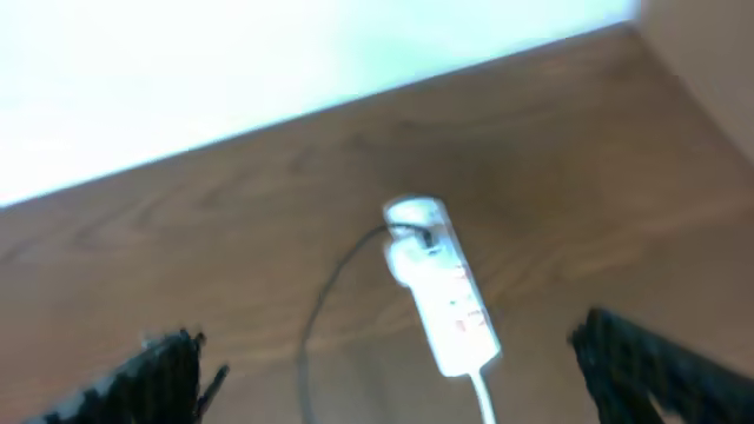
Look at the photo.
Is the white adapter at (430, 270) located on the left relative to the gripper in this image? Yes or no?
no

Compute the depth of the white adapter at (430, 270) in camera coordinates. (in centimetres)
41.3 cm

